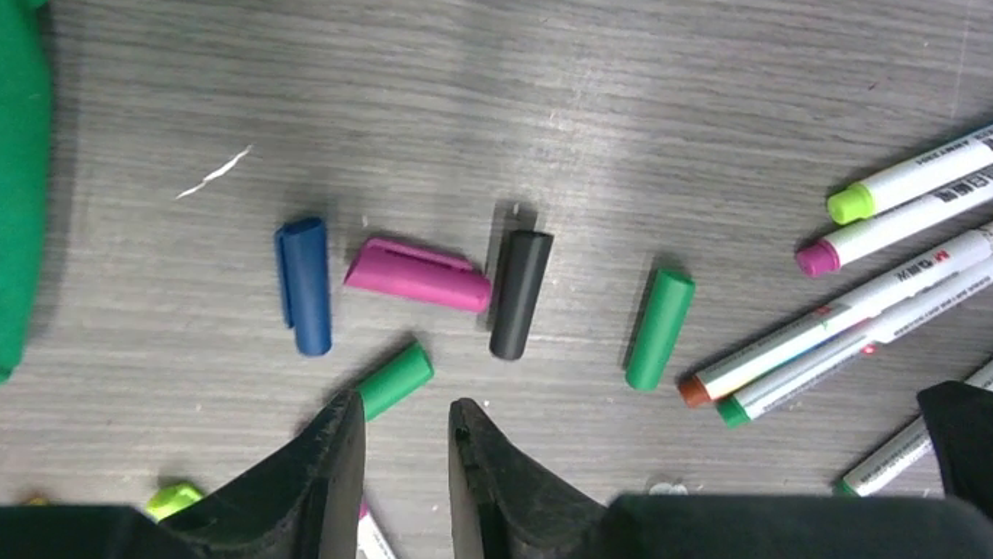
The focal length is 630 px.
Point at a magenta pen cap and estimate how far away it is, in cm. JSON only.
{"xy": [398, 270], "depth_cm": 17.4}
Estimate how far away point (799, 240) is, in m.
0.192
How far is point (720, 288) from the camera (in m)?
0.199
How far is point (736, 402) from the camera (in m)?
0.218
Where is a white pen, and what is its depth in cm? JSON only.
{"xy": [963, 156], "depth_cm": 17.1}
